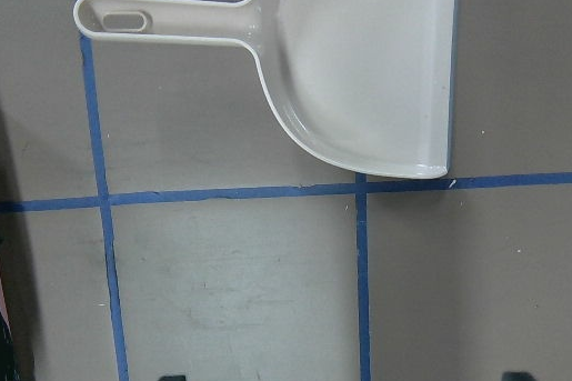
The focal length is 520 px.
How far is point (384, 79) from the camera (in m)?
0.449
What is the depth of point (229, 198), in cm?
47.7
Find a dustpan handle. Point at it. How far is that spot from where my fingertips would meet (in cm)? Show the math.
Where the fingertips would meet: at (343, 379), depth ≈ 15.9 cm
Dustpan handle: at (106, 16), depth ≈ 37.1 cm
Forward = object depth - fingertip depth = 37.1 - 15.9 = 21.2 cm
Right of the fingertips ≈ -15.5 cm
Down from the fingertips ≈ -20.9 cm
Straight-line distance = sqrt(forward^2 + right^2 + down^2) = sqrt(21.2^2 + (-15.5)^2 + (-20.9)^2) = 33.6 cm
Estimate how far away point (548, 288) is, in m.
0.479
